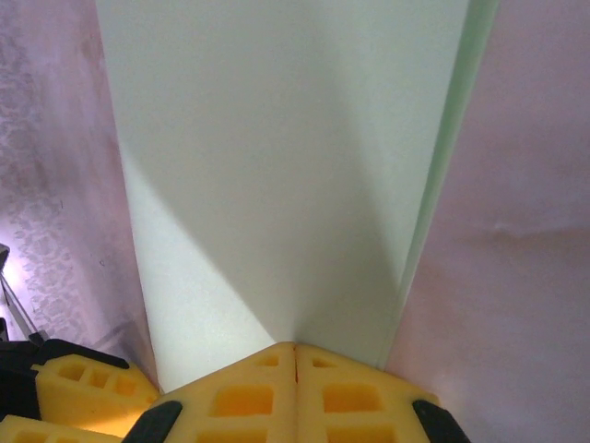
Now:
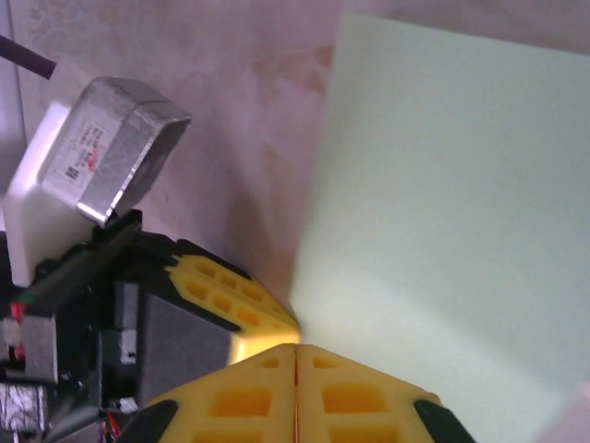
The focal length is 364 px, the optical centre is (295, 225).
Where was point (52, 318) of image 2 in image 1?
out of view
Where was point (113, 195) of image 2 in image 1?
moved
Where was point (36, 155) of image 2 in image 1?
out of view
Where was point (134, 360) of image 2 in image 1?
out of view
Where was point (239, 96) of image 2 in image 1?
[79, 84]
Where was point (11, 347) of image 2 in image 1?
out of view
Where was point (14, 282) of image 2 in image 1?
out of view
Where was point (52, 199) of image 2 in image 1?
out of view
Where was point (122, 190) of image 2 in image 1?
moved
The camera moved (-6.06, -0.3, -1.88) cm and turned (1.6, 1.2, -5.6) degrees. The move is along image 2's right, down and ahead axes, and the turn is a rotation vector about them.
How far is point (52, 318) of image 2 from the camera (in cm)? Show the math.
In image 1: out of view, so can't triangulate
Depth ≈ 10.3 cm
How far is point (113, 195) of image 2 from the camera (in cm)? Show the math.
In image 1: it moved, so can't triangulate
Depth ≈ 11.4 cm
